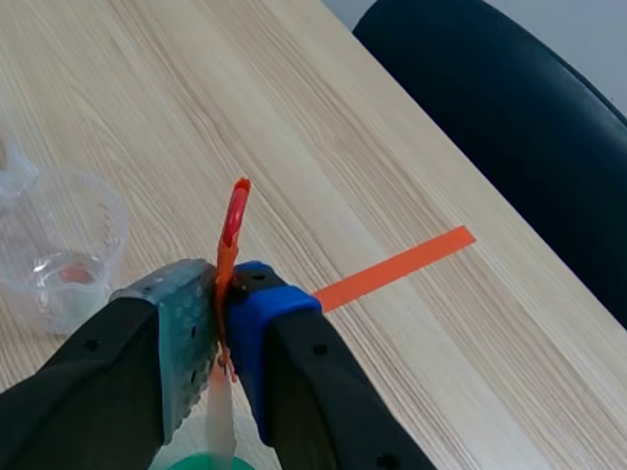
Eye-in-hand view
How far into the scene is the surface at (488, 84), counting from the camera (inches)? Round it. 23 in
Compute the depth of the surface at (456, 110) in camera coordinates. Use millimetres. 607 mm
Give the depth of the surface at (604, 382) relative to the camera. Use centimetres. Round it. 46 cm
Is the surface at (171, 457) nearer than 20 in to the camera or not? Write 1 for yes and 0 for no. 1
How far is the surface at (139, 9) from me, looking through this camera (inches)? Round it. 24 in
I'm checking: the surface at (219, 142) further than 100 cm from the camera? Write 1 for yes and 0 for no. 0
